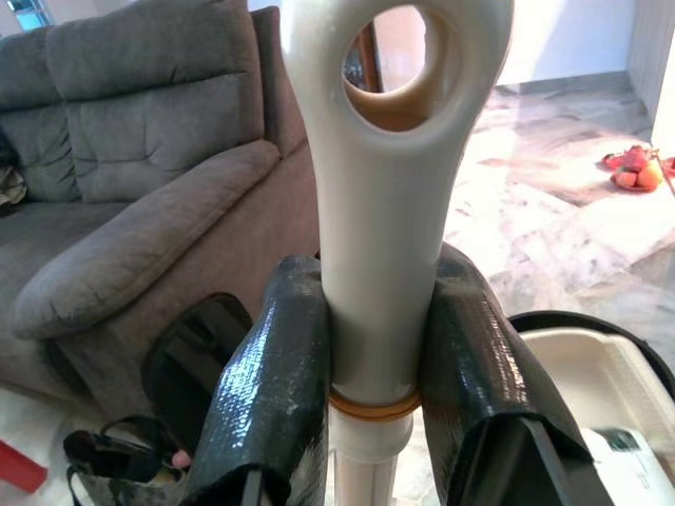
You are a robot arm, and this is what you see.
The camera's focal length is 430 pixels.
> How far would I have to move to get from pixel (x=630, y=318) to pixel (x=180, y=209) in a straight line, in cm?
I get 107.1 centimeters.
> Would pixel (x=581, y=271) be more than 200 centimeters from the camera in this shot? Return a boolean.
False
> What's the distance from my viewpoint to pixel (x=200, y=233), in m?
The depth is 0.863 meters.
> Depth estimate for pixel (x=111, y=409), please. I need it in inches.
It's about 34.5 inches away.
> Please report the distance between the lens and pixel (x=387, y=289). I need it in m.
It's 0.071 meters away.
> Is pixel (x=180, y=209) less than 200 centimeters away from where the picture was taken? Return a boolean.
True
